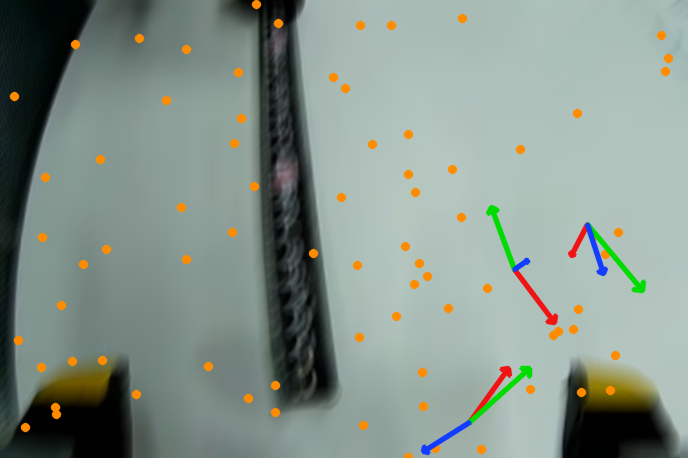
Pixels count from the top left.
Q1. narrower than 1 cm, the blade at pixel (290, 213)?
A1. No.

